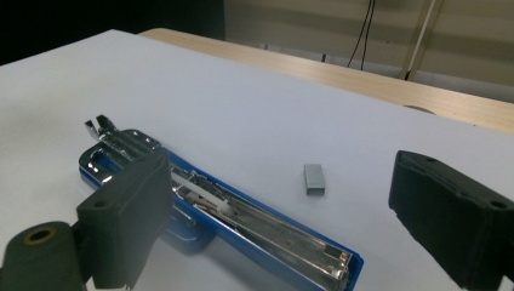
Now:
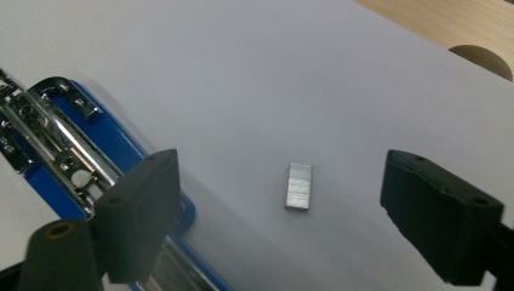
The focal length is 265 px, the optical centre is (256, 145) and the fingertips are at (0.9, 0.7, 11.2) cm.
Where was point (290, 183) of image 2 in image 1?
[307, 175]
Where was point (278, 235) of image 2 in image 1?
[305, 211]
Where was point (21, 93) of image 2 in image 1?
[112, 133]
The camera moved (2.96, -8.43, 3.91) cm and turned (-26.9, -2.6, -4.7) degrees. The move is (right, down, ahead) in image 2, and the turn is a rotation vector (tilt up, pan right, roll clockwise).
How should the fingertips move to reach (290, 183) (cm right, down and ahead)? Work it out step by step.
Match in image 1: (307, 175)
Lens distortion: small
Without the rotation = (307, 175) rotated by (26.9, 2.6, 4.7) degrees = (326, 51)
Shift in y = 51 - 183 = -132 px
Pixels from centre = 51 - 145 = -94 px
Depth = (focal length × move down - pixels from centre × move ahead) / shift = (265 × (-8.43) - (-94) × 3.91) / (-132) = (-2233.95 - (-367.54)) / (-132) = -1866.41 / (-132) = 14.1 cm
Right of the camera = (x - centre x) × depth / focal length = (290 - 256) × 14.1 / 265 = 1.8 cm
Down from the camera = (y - centre y) × depth / focal length = (183 - 145) × 14.1 / 265 = 2.0 cm
From the fingertips = (right, down, depth) - fingertips = (1.8, 2.0, 14.1) - (0.9, 0.7, 11.2) = (0.9, 1.3, 2.9) cm
Between the fingers? no
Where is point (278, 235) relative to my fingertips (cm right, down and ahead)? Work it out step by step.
Match in image 1: (305, 211)
Lens distortion: small
Without the rotation = (305, 211) rotated by (26.9, 2.6, 4.7) degrees = (317, 89)
Shift in y = 89 - 235 = -146 px
Pixels from centre = 89 - 145 = -56 px
Depth = (focal length × move down - pixels from centre × move ahead) / shift = (265 × (-8.43) - (-56) × 3.91) / (-146) = (-2233.95 - (-218.96)) / (-146) = -2014.99 / (-146) = 13.8 cm
Right of the camera = (x - centre x) × depth / focal length = (278 - 256) × 13.8 / 265 = 1.1 cm
Down from the camera = (y - centre y) × depth / focal length = (235 - 145) × 13.8 / 265 = 4.7 cm
From the fingertips = (right, down, depth) - fingertips = (1.1, 4.7, 13.8) - (0.9, 0.7, 11.2) = (0.2, 4.0, 2.6) cm
Between the fingers? no
